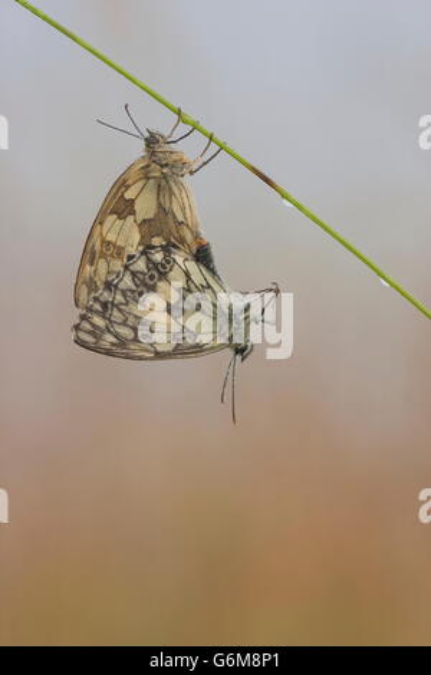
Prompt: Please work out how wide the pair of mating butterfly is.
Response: roughly 32 mm

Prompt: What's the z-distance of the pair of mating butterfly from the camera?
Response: roughly 191 mm

